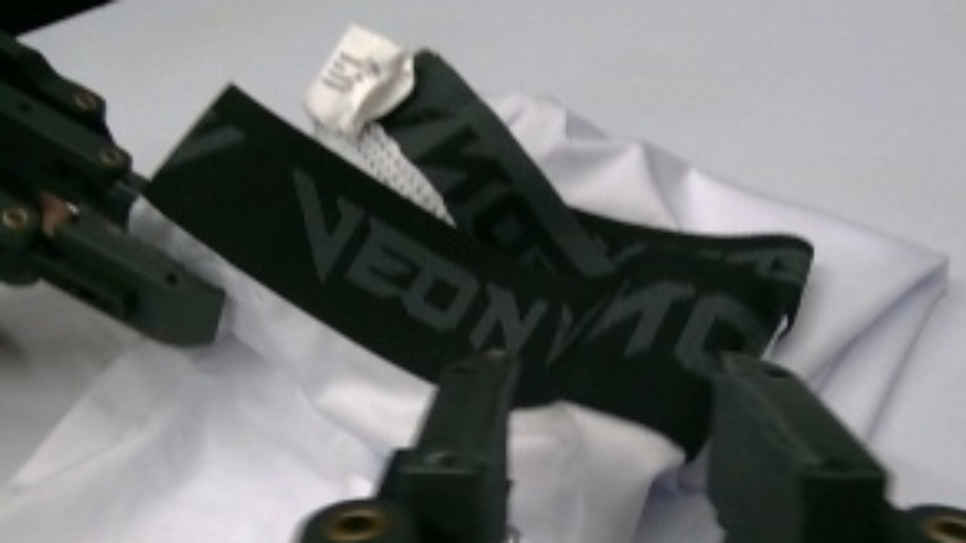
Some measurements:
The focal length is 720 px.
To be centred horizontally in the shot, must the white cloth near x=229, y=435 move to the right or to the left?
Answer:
right
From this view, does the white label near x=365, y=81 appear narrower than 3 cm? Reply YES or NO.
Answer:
YES
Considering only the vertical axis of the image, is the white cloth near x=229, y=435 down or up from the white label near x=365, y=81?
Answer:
down
